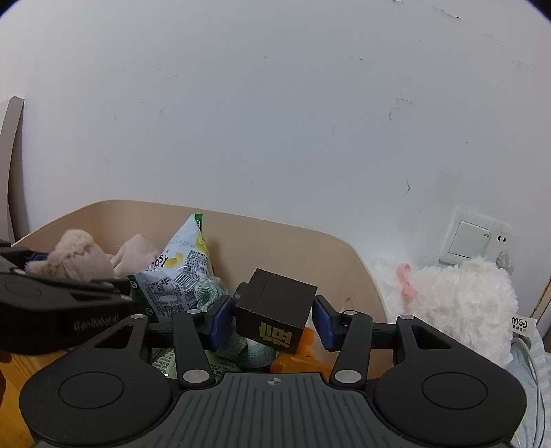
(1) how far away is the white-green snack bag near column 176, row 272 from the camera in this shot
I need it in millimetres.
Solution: 192mm
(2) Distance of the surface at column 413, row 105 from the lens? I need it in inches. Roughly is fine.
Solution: 9in
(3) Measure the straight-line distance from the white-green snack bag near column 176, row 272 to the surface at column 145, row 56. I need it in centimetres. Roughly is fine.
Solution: 26cm
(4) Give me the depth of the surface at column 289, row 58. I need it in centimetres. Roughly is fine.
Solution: 22cm
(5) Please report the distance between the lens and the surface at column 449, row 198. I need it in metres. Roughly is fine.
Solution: 0.26m
